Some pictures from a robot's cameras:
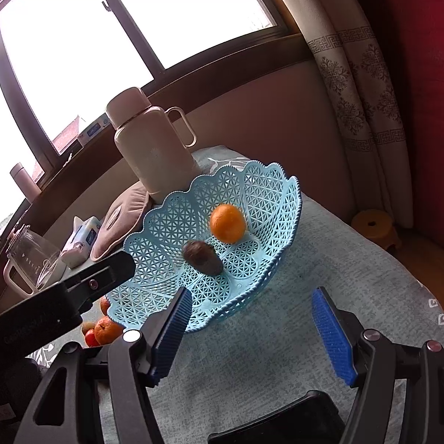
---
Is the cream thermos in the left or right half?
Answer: left
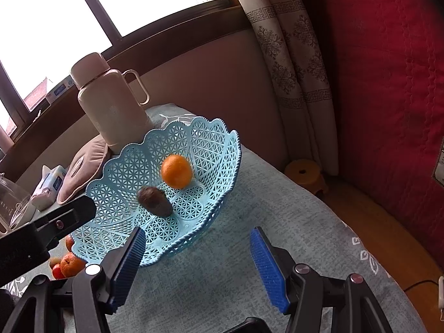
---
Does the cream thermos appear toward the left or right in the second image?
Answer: left
